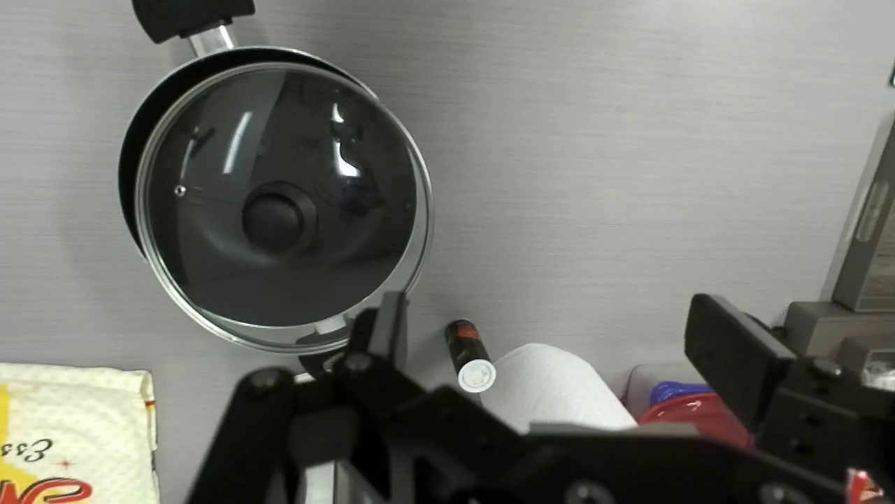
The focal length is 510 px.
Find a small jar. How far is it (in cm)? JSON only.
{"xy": [464, 343], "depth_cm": 55.9}
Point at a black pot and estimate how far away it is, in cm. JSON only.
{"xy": [152, 115], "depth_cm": 39.6}
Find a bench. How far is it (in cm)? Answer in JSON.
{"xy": [593, 175], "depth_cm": 58.2}
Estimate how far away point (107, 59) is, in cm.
46.6
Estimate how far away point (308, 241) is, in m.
0.397
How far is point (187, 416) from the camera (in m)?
0.616
